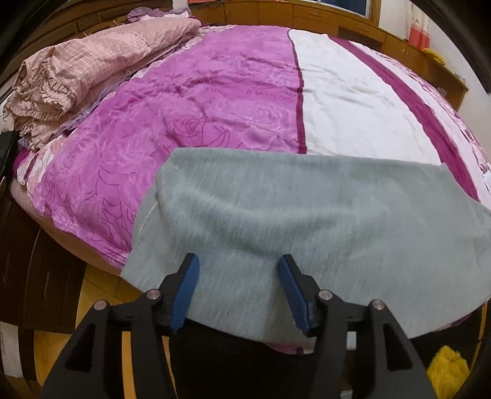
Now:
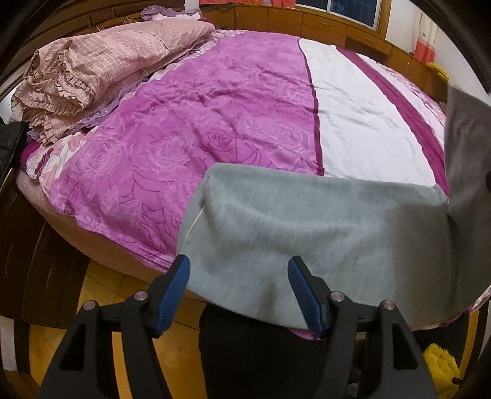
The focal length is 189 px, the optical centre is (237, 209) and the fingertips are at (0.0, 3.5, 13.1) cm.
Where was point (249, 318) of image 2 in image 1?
[208, 327]
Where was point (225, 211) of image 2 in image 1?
[177, 201]
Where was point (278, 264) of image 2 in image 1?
[242, 263]
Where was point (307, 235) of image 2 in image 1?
[279, 227]
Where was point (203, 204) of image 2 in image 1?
[158, 194]
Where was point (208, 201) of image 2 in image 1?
[159, 190]
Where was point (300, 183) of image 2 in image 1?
[274, 163]
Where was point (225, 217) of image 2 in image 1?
[175, 207]
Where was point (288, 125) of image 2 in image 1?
[266, 105]
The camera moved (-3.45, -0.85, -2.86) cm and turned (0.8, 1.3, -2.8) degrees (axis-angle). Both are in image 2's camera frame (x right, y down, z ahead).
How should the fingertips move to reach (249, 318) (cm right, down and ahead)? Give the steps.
Match in image 1: (208, 327)
Lens distortion: too large to triangulate
Depth: about 14.5 cm
Right of the camera: about 1.0 cm
Down from the camera: about 9.5 cm
From the fingertips = (right, down, depth) - fingertips = (1.0, 9.5, 14.5) - (0.0, 3.5, 13.1) = (1.0, 6.0, 1.4) cm
Is that point where the fingertips would close? no
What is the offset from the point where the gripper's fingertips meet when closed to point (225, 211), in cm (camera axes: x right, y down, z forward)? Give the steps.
Match in image 1: (177, 201)
Lens distortion: small
Corrected for the turn = (177, 201) rotated by (-0.8, -1.3, 2.8) degrees = (173, 201)
Parallax in x = 173 - 225 = -52 px
Pixels from centre = 173 - 237 = -64 px
Depth = (focal length * move right - pixels from centre * move ahead) / parallax = (189 * (-3.45) - (-64) * (-2.86)) / (-52) = (-652.05 - 183.04) / (-52) = -835.09 / (-52) = 16.1 cm
Right of the camera = (x - centre x) * depth / focal length = (225 - 237) * 16.1 / 189 = -1.0 cm
Down from the camera = (y - centre y) * depth / focal length = (211 - 209) * 16.1 / 189 = 0.2 cm
From the fingertips = (right, down, depth) - fingertips = (-1.0, 0.2, 16.1) - (0.0, 3.5, 13.1) = (-1.0, -3.3, 3.0) cm
Is that point where the fingertips would close? no
